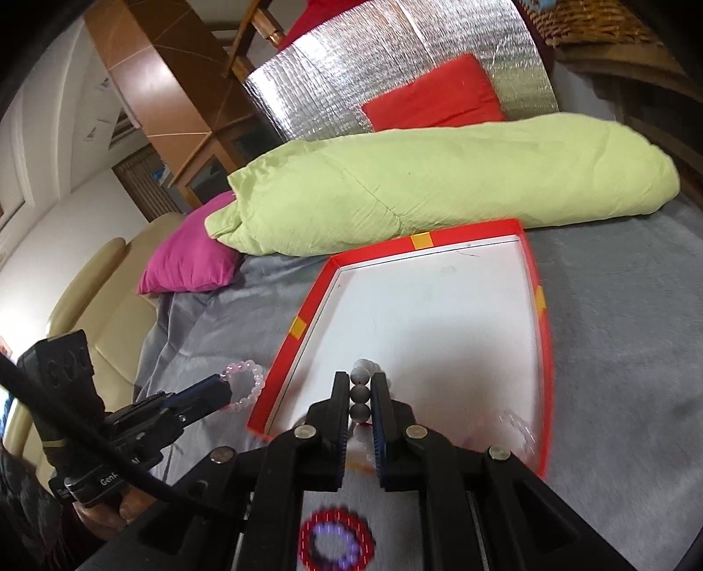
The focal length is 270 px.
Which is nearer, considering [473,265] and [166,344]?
[473,265]

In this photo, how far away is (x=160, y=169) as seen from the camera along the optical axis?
3.206m

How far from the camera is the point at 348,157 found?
346 millimetres

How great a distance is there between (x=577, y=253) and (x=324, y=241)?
1.185 feet

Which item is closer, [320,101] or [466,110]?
[466,110]

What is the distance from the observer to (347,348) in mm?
288

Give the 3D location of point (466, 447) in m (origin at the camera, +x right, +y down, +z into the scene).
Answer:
(0.076, 0.096, 0.159)

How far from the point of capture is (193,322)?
66.3cm

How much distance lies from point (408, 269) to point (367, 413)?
23.7 centimetres

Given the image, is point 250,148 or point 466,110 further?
point 250,148

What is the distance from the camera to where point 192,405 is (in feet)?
0.474

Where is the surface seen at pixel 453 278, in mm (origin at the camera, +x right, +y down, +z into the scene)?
(105, -34, 279)

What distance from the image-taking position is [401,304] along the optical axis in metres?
0.292

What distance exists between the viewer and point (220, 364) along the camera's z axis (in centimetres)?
42.0

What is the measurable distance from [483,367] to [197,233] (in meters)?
0.731

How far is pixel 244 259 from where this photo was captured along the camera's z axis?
65.2 centimetres

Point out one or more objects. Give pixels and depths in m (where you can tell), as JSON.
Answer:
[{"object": "white floor", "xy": [440, 316], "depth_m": 0.253}, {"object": "white bead bracelet", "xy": [362, 382]}]

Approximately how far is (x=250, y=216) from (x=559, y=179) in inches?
19.33
